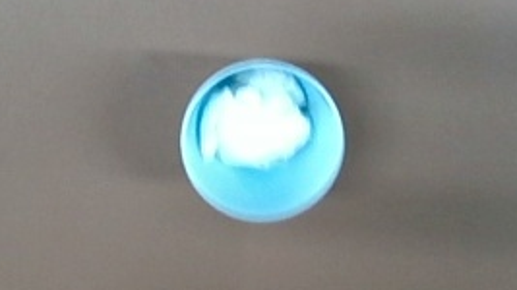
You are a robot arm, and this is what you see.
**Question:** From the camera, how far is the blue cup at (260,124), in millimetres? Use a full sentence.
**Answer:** The blue cup at (260,124) appears at a camera distance of 395 millimetres.

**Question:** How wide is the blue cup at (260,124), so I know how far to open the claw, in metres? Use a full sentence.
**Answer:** The span of the blue cup at (260,124) from edge to edge is 0.083 metres.

